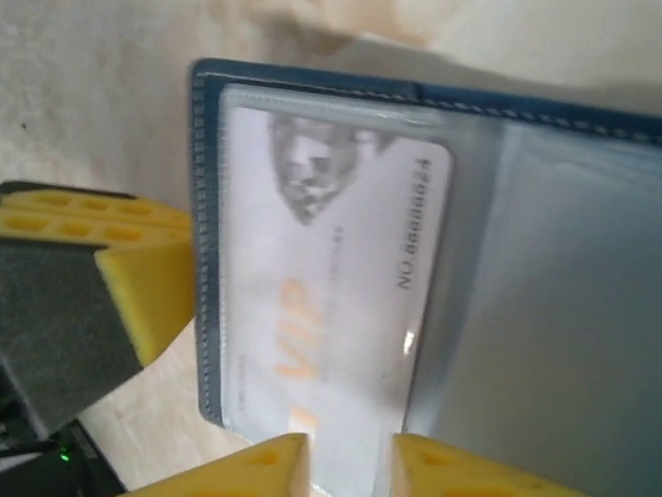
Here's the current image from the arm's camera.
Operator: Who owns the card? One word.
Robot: Unknown
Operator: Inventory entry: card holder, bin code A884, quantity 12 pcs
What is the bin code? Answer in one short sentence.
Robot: The bin code is A884.
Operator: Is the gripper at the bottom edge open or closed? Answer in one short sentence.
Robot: The gripper is open, with a gap between its fingers.
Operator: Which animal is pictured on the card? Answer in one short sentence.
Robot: The card shows a cut gem, not an animal.
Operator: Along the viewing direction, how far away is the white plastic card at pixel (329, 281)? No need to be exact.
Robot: about 10 centimeters
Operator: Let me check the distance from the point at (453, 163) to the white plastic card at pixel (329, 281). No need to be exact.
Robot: about 4 centimeters
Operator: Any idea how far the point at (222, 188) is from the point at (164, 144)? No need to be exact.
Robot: about 8 centimeters
